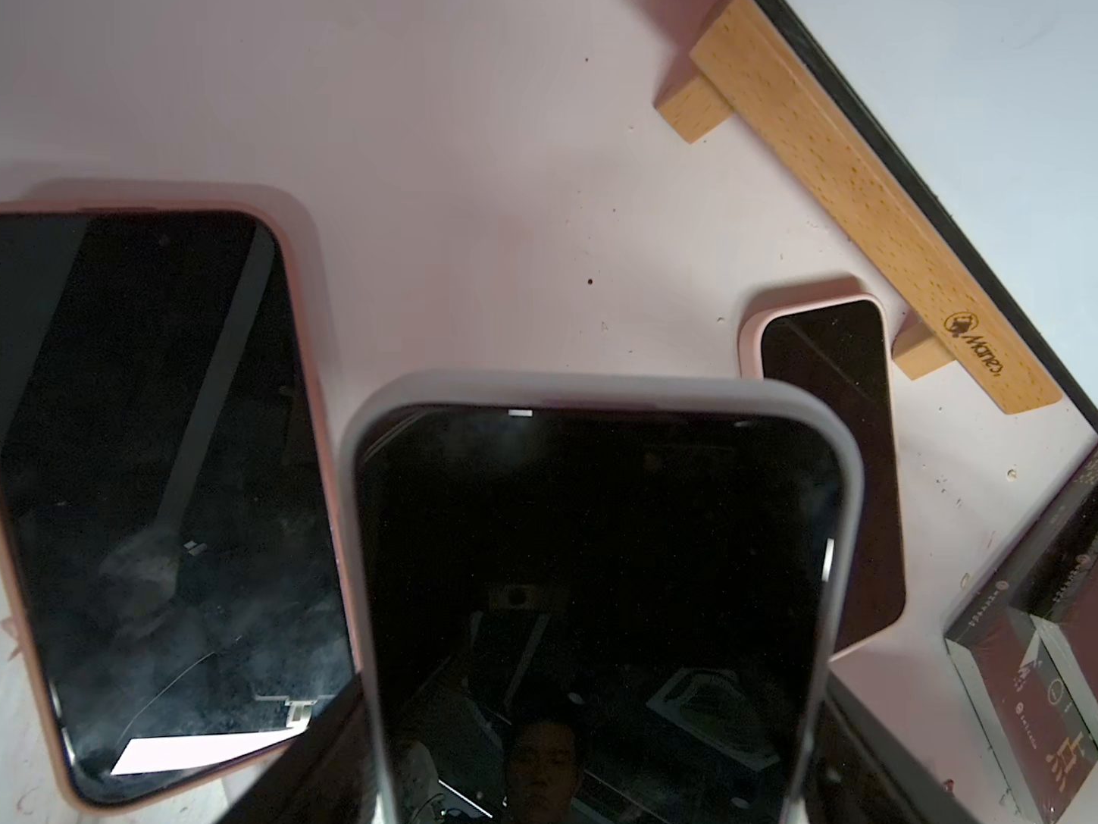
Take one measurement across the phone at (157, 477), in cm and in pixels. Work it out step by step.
Actual span ≈ 14.9 cm
Edges: (94, 209), (226, 769)
Span in pixels = √((226 − 94)² + (769 − 209)²) = 575 px
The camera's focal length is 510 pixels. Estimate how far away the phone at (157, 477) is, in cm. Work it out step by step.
Depth = focal length × actual span / span in pixels = 510 × 14.9 / 575 = 13.2 cm
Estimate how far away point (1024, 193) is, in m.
0.17
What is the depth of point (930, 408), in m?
0.27
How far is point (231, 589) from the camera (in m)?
0.15
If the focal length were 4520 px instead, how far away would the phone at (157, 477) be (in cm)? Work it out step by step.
Depth = focal length × actual span / span in pixels = 4520 × 14.9 / 575 = 117.1 cm
